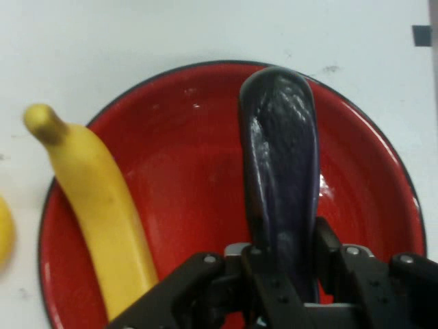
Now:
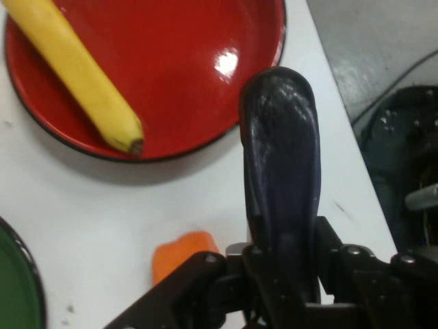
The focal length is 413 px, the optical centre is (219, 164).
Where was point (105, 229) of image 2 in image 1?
out of view
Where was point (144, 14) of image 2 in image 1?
[237, 205]
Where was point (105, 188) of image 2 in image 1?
out of view
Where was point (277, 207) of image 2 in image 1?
moved
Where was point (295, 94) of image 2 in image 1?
moved
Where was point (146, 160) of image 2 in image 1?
out of view
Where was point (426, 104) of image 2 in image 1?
out of view
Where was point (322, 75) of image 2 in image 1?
out of view
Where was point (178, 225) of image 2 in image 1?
out of view
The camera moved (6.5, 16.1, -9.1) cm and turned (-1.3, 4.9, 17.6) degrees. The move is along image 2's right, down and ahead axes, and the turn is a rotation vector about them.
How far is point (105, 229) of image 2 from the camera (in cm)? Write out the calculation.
In image 1: out of view, so can't triangulate
Estimated depth ~ 35.7 cm
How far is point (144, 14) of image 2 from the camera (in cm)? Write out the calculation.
In image 1: (237, 205)
Lens distortion: small
Without the rotation = (237, 205) rotated by (1.3, -4.9, -17.6) degrees = (212, 194)
Disparity in y = 194 - 14 = 180 px
Pixels from centre = 194 - 164 = 30 px
Depth = (focal length * move down - pixels from centre * move ahead) / disparity = (413 * 16.1 - 30 * (-9.1)) / 180 = (6649.3 - (-273)) / 180 = 6922.3 / 180 = 38.5 cm
